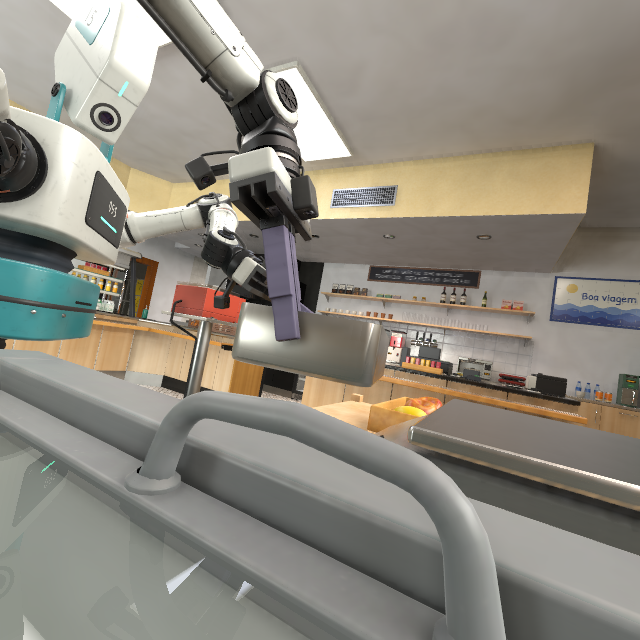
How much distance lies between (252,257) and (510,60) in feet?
9.152

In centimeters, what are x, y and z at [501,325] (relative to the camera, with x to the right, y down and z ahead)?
(258.3, 7.8, 475.2)

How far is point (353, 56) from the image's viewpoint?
2506 millimetres

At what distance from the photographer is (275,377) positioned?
5.478 metres

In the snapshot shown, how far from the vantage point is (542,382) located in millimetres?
2665

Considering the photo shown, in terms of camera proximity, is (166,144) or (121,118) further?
(166,144)

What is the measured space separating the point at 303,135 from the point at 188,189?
261.7 cm

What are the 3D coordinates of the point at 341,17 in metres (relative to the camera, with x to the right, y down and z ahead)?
(0.143, -2.018, 2.227)

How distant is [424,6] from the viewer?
2.066 m

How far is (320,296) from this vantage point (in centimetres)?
614.4

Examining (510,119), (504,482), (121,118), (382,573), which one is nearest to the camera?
(382,573)

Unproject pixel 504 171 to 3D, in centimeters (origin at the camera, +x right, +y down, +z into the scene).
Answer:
(178.4, -143.6, 322.9)

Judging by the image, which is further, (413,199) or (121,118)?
(413,199)

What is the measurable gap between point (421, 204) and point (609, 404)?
118.09 inches

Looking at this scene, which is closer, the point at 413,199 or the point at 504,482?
the point at 504,482

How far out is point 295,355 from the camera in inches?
13.60

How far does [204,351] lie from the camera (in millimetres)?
1088

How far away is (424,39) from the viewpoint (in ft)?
7.470

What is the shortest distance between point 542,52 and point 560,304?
3237 mm

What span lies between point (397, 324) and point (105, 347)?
409.7cm

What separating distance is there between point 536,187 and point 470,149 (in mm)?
728

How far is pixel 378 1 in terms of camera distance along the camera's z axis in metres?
2.085

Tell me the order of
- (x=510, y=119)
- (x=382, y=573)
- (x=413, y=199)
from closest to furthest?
(x=382, y=573)
(x=510, y=119)
(x=413, y=199)
